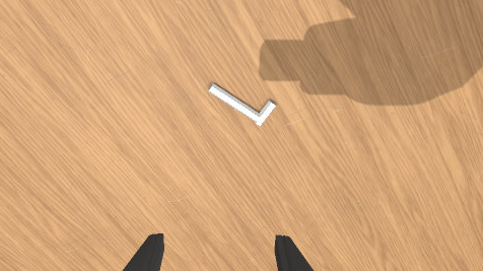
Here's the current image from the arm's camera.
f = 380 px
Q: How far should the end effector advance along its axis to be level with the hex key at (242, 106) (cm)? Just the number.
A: 19.7
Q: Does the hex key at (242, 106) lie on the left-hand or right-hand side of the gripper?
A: right
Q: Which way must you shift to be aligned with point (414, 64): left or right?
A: right
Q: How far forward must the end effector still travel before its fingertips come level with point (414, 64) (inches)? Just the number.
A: 8.1
